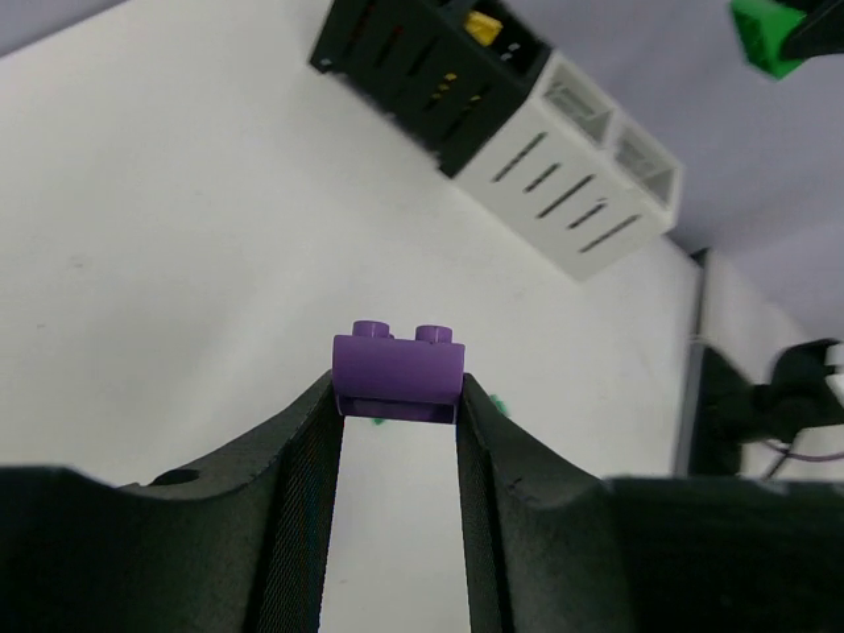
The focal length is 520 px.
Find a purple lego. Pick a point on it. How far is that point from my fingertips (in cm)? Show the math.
Where the fingertips would meet: pixel (399, 381), depth ≈ 14.9 cm
Purple lego: pixel (397, 363), depth ≈ 12.5 cm
Forward = object depth − fingertip depth = 12.5 − 14.9 = -2.4 cm
Right of the fingertips ≈ 0.0 cm
Down from the fingertips ≈ -0.7 cm
Straight-line distance = √(forward² + right² + down²) = √((-2.4)² + 0.0² + (-0.7)²) = 2.5 cm
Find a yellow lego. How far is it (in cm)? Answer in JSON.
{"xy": [483, 24], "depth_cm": 49.2}
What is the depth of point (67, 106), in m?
0.381
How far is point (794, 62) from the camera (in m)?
0.295
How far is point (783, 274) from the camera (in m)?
0.756
